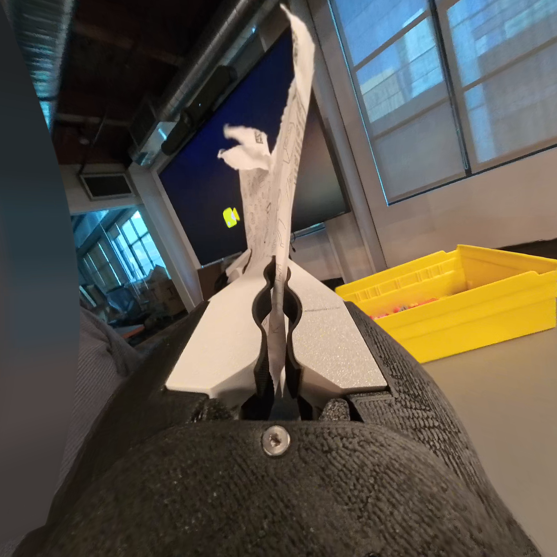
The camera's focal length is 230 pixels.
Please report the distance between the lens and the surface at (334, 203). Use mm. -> Roughly 1370 mm.
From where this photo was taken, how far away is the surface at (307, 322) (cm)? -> Roughly 8.6 cm from the viewpoint.
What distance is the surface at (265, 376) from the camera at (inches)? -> It's about 3.1 in away.
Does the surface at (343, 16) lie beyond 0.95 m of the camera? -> Yes.
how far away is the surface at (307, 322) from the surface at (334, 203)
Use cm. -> 139.9 cm or so.
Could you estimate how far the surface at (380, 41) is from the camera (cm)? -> Somewhere near 216.1 cm.
